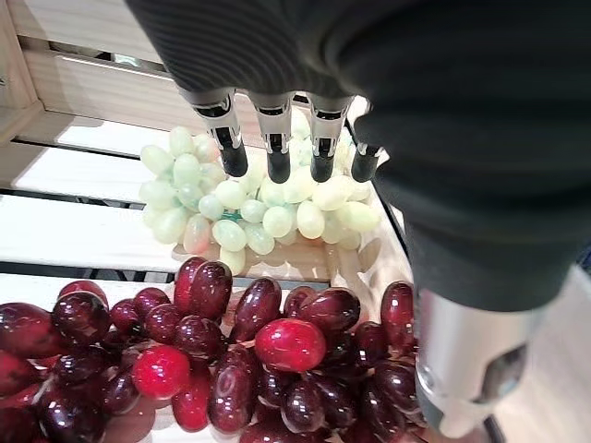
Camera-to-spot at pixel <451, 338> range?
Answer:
0.070 m
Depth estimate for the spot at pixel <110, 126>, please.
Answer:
0.327 m
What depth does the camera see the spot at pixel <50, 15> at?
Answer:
0.270 m
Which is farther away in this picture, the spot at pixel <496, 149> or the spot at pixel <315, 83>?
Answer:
the spot at pixel <315, 83>
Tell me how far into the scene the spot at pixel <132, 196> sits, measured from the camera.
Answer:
0.256 m
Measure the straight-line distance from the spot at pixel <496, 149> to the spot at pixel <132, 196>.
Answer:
0.278 m
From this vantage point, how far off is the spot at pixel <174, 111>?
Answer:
0.349 m
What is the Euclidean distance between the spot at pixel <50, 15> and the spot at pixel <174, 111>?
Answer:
0.133 m
